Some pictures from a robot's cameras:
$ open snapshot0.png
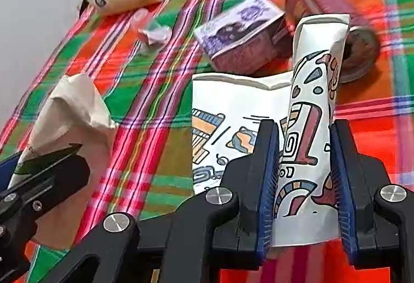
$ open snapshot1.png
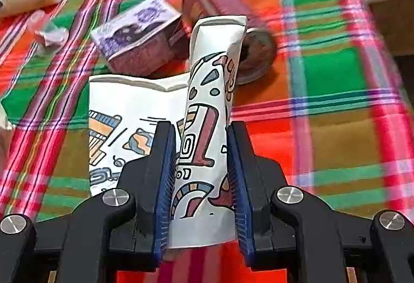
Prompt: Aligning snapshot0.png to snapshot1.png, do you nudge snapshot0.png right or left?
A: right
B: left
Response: B: left

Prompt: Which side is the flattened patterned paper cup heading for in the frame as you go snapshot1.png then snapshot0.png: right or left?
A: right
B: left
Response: A: right

